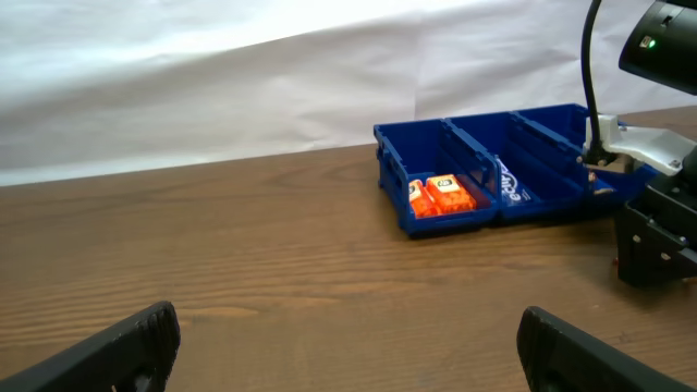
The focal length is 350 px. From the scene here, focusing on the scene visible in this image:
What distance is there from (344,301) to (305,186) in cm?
23.1

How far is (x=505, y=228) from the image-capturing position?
40.4 centimetres

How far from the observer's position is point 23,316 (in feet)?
1.110

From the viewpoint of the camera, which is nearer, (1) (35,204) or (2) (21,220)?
(2) (21,220)

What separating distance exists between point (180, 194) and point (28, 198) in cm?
24.5

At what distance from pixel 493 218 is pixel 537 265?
65 mm

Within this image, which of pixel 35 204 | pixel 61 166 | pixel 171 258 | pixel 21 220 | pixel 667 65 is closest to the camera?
pixel 667 65

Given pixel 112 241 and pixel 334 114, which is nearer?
pixel 112 241

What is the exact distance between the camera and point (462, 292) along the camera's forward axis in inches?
12.88

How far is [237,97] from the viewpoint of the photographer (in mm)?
564

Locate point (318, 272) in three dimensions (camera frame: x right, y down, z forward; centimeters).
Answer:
(-2.3, 7.8, 36.3)

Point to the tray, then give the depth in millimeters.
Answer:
[566, 120], 503 millimeters

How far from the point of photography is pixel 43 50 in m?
0.510

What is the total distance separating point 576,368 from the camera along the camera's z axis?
6.8 centimetres

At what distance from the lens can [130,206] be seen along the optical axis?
50.4cm

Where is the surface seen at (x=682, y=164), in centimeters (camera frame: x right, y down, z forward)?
(25.5, -2.4, 26.2)

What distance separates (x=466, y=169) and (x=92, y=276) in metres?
0.439

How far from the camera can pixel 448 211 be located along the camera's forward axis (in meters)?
0.395
